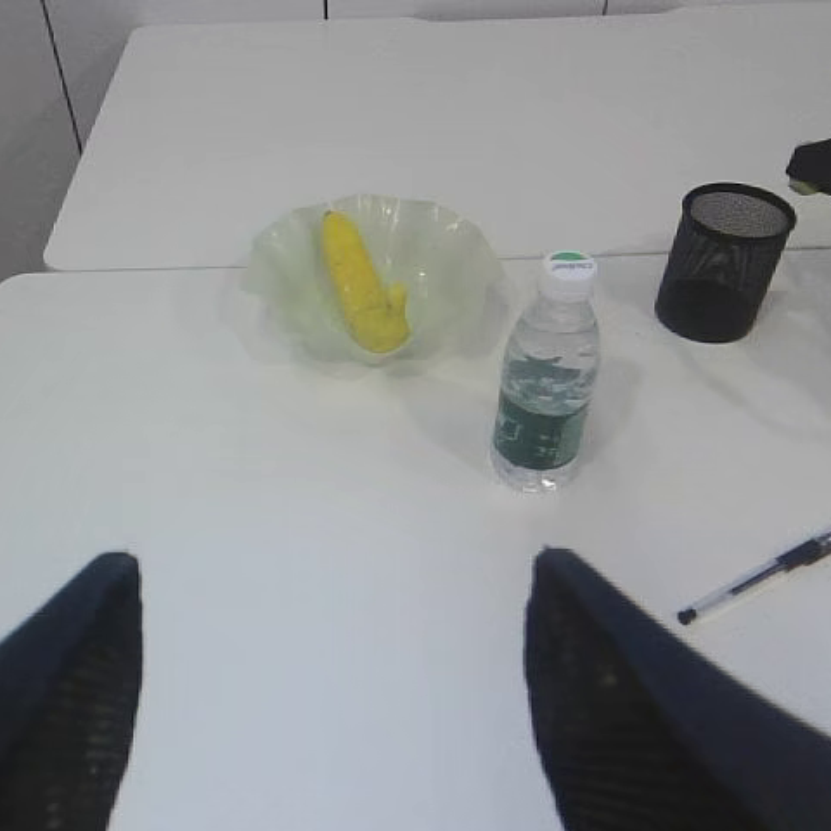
how far ahead along the gripper direction is the bottle seen at (x=549, y=367)
Report lengths in inches. Reply in plain English.
Along where the gripper points, the separation between its tips and the bottle seen at (x=549, y=367) is 15.8 in.
Should you shift left or right to be lined up with the bottle seen at (x=549, y=367)? Reply in plain English.
Horizontally, the bottle seen at (x=549, y=367) is offset from the gripper to the right.
